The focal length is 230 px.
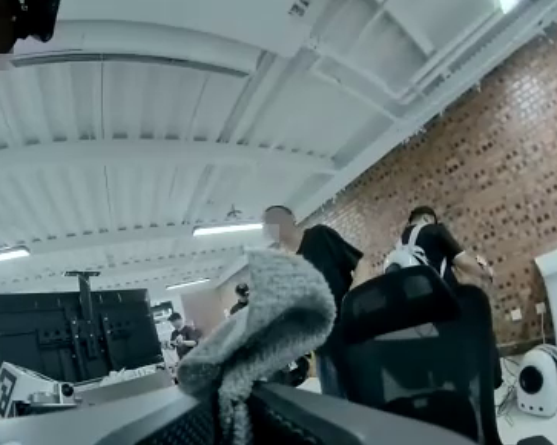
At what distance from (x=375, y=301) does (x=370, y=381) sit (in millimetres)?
257

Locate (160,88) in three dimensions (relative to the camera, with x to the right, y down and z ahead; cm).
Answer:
(-83.7, -104.5, 152.4)

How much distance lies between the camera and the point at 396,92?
6.951 ft

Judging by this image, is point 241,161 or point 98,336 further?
point 241,161

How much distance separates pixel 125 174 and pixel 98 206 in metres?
0.638

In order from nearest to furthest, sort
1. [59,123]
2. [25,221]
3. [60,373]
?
[60,373] → [59,123] → [25,221]

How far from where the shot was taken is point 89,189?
2004 mm

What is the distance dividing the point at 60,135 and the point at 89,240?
176.6cm

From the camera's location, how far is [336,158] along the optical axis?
11.224 feet

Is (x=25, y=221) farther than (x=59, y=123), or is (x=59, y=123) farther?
(x=25, y=221)

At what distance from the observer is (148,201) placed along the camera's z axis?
2.633m

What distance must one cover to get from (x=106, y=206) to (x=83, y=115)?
1.309m

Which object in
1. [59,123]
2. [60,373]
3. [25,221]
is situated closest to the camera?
[60,373]

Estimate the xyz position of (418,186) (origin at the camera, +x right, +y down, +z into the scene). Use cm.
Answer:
(158.4, -44.1, 254.1)

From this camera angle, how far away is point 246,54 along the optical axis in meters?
1.331

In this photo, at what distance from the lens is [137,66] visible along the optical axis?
129.6cm

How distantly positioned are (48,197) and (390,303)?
2996mm

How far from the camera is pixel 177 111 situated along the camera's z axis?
1.776m

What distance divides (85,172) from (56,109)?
2.490 feet

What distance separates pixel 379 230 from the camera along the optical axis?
2931 millimetres

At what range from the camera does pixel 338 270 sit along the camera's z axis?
1.194 meters

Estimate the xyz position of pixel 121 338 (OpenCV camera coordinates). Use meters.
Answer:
(-1.088, 0.793, 1.257)

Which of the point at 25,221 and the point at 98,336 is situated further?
the point at 25,221
